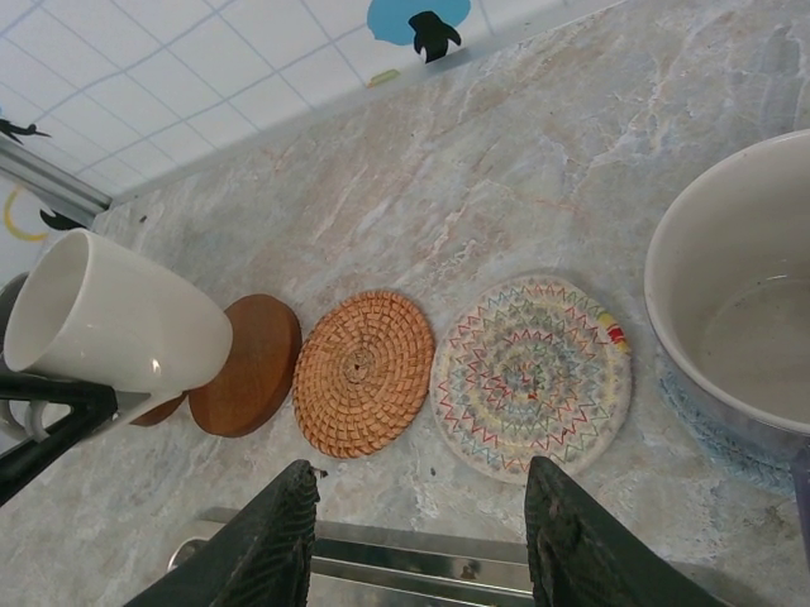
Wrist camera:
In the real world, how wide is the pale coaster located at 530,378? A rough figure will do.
10cm

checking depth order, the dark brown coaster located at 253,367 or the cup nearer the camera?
The cup

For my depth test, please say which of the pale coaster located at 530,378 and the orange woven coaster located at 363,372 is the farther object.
The orange woven coaster

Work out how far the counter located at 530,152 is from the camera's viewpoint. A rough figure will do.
31cm

